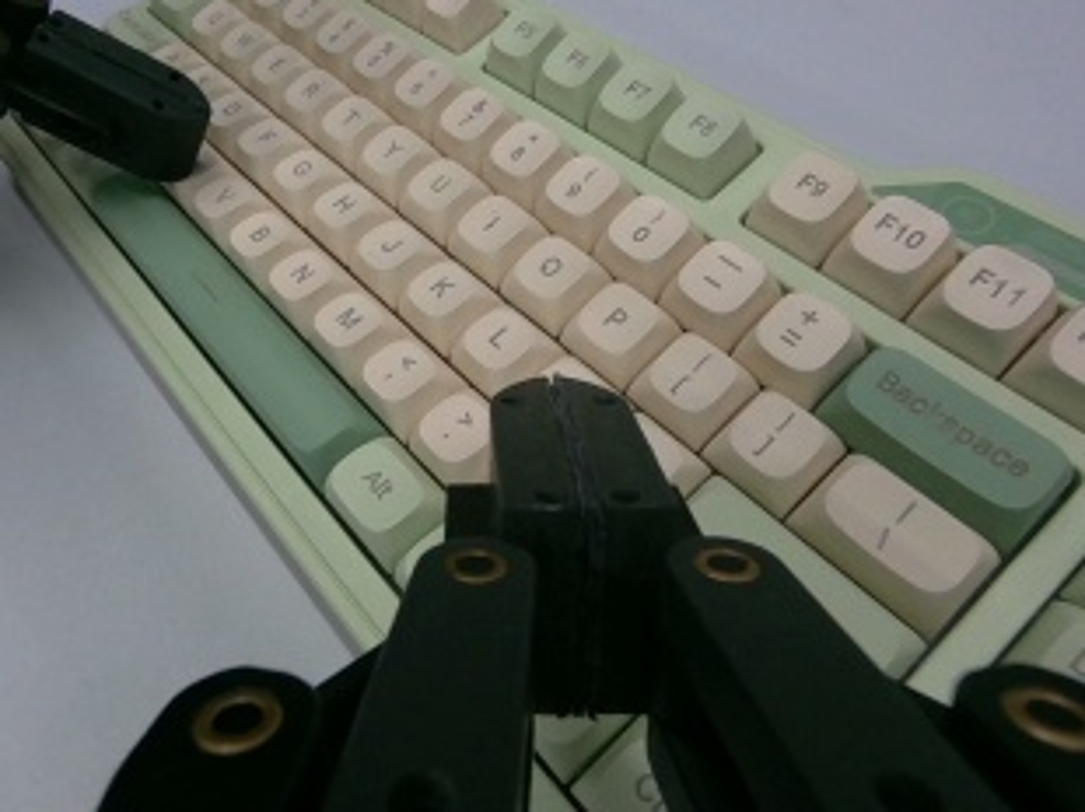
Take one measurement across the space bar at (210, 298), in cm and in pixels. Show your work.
Physical size: about 1.7 cm
Opposite edges: (184, 320), (241, 273)
Size in the image = sqrt((241 - 184)^2 + (320 - 273)^2) = 74 px
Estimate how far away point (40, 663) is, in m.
0.166
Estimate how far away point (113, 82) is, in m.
0.174
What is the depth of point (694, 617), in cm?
6.1
